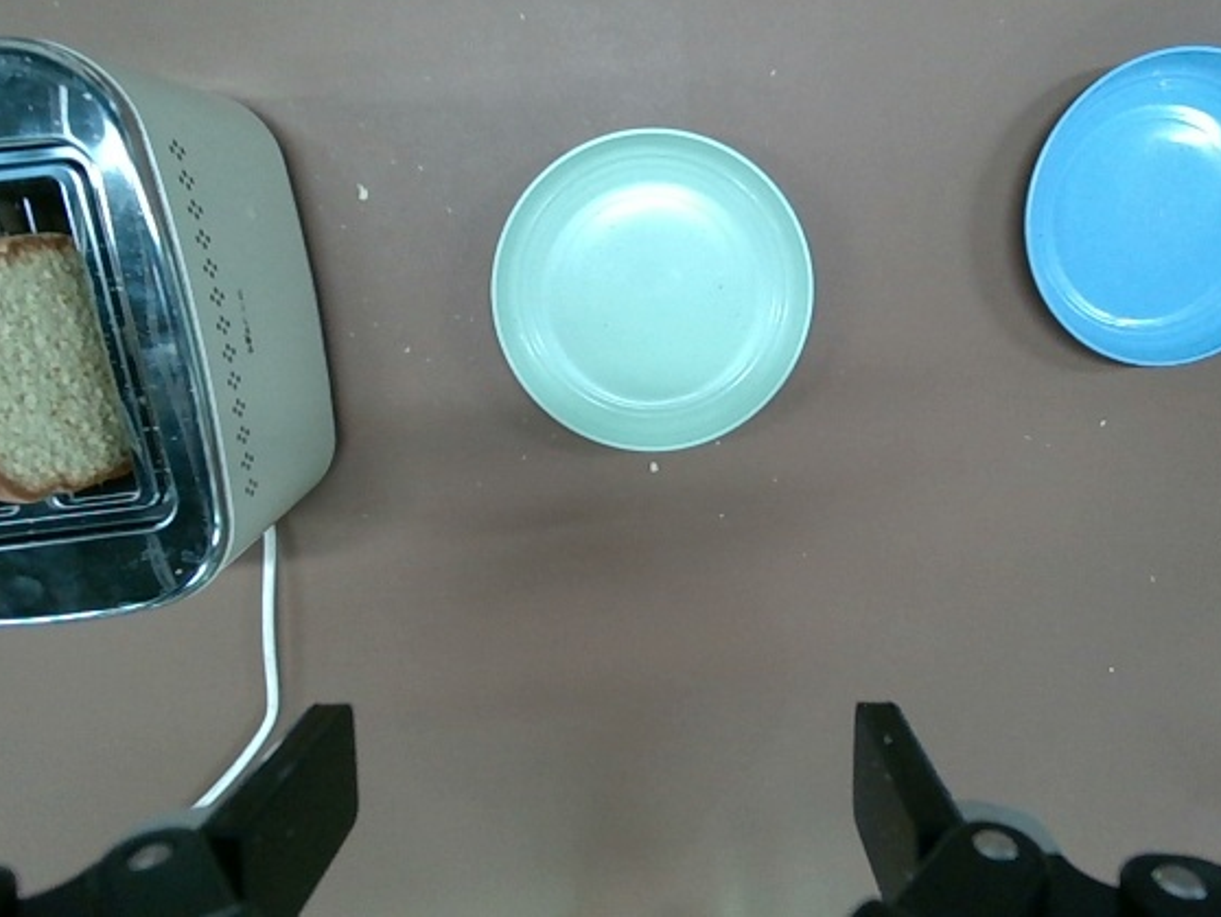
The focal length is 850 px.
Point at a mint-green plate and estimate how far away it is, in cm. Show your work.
Location: (650, 261)
Edges: (493, 289), (812, 289)
Size in the image = 812 - 493 = 319 px
Physical size ~ 20.0 cm
Depth = focal length * physical size / size in the image = 850 * 20.0 / 319 = 53.3 cm
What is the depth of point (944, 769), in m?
0.64
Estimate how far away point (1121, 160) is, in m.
0.55
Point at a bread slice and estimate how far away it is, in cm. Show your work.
Location: (38, 414)
Edges: (42, 235), (42, 497)
Size in the image = 497 - 235 = 262 px
Physical size ~ 10.9 cm
Depth = focal length * physical size / size in the image = 850 * 10.9 / 262 = 35.4 cm
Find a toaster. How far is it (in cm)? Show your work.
Location: (160, 173)
Edges: (144, 75), (144, 607)
Size in the image = 607 - 75 = 532 px
Physical size ~ 23.9 cm
Depth = focal length * physical size / size in the image = 850 * 23.9 / 532 = 38.2 cm
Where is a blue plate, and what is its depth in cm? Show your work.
Location: (1176, 193)
Edges: (1176, 49), (1176, 362)
Size in the image = 362 - 49 = 313 px
Physical size ~ 19.9 cm
Depth = focal length * physical size / size in the image = 850 * 19.9 / 313 = 54.0 cm
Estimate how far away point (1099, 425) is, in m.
0.59
